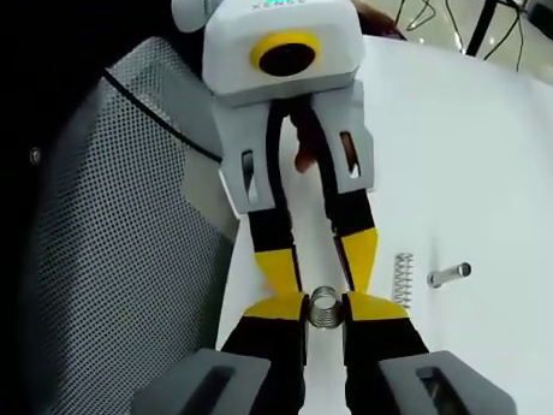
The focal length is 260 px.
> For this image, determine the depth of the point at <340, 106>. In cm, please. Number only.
12.7
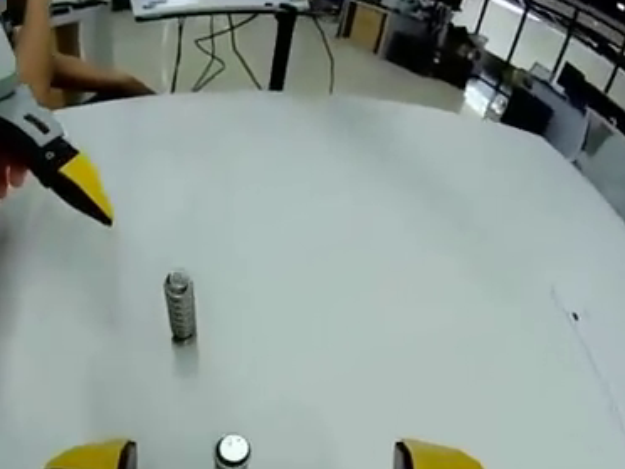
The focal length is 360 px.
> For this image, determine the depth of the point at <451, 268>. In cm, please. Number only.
32.9
